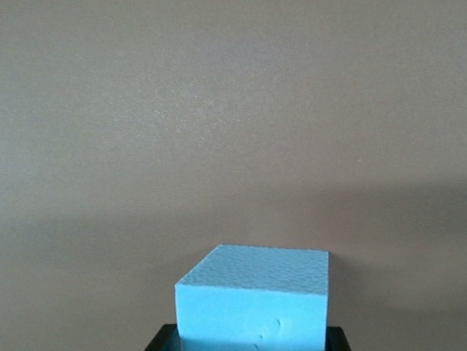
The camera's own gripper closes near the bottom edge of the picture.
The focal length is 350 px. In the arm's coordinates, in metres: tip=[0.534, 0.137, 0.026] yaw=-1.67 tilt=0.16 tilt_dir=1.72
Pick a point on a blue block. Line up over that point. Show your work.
Blue block: pixel (257, 299)
Spot straight below the gripper: (254, 341)
Gap right in the image ≈ 0.007 m
Gap up in the image ≈ 0.033 m
Image right, in the arm's axes = (cos(yaw), sin(yaw)) = (cos(-1.67), sin(-1.67)) = (-0.099, -0.995)
Image up, in the arm's axes = (-sin(yaw), cos(yaw)) = (0.995, -0.099)
Move = gap right * image right + gap up * image up = 0.007 * (-0.099, -0.995) + 0.033 * (0.995, -0.099) = (0.032, -0.010) m
Target = tip + move = (0.534, 0.137) + (0.032, -0.010) = (0.566, 0.127) m
Distance to move = sqrt(0.032^2 + (-0.010)^2) = 0.034 m
Lined up before moving (within 0.02 m)? 0.034 >= 0.02, so no
